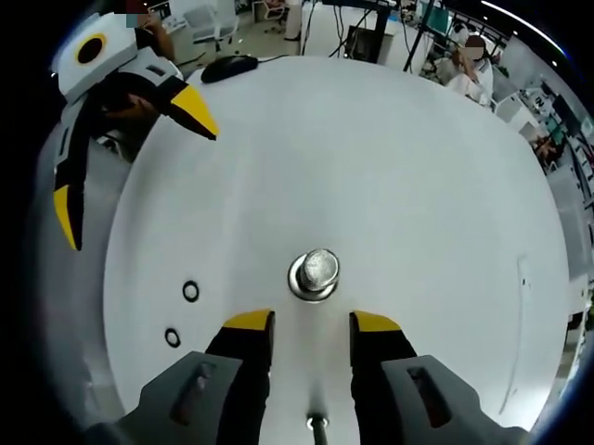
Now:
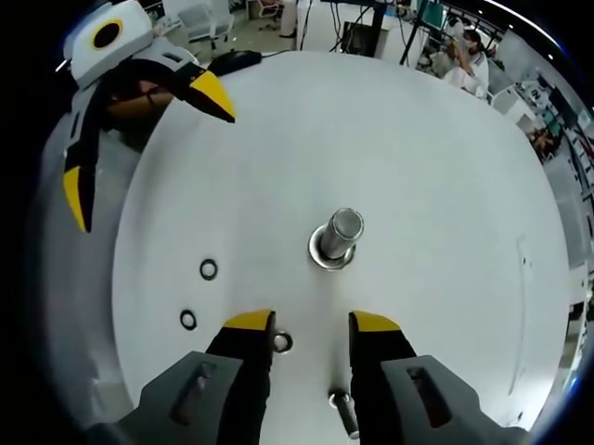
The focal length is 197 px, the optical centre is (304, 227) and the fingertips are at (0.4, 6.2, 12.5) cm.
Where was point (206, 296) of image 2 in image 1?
[189, 316]
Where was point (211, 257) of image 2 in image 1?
[193, 279]
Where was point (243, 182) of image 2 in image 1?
[229, 201]
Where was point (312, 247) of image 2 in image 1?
[292, 278]
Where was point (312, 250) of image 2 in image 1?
[292, 281]
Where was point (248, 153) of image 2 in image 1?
[236, 169]
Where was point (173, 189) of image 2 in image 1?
[160, 204]
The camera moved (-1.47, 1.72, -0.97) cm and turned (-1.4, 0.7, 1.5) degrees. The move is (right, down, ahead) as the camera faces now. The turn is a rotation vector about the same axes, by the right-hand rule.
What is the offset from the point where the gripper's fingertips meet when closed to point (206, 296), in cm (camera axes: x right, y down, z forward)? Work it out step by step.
Match in image 1: (189, 316)
Lens distortion: too large to triangulate
Depth ≈ 14.6 cm
Right of the camera ≈ -8.3 cm
Down from the camera ≈ 5.9 cm
Offset = (right, down, depth) − fingertips = (-8.3, 5.9, 14.6) − (0.4, 6.2, 12.5) = (-8.7, -0.3, 2.1) cm
Is that point where the fingertips would close? no
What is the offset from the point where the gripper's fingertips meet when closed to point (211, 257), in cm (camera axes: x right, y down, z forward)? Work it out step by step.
Match in image 1: (193, 279)
Lens distortion: too large to triangulate
Depth ≈ 15.7 cm
Right of the camera ≈ -8.1 cm
Down from the camera ≈ 2.6 cm
Offset = (right, down, depth) − fingertips = (-8.1, 2.6, 15.7) − (0.4, 6.2, 12.5) = (-8.5, -3.6, 3.2) cm
Is that point where the fingertips would close? no
